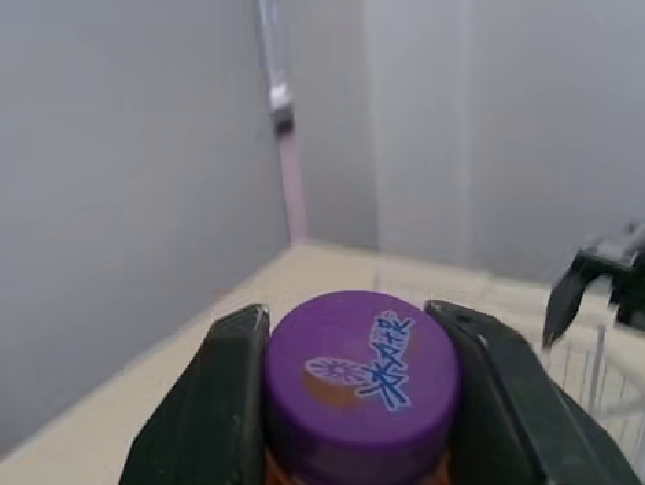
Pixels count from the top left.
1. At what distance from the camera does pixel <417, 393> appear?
0.073 m.
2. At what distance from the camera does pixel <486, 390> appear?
0.070 m.
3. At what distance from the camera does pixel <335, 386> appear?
0.073 m.
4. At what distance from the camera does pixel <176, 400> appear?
0.066 m.
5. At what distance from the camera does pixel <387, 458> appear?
0.069 m.
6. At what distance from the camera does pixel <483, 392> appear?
0.070 m.
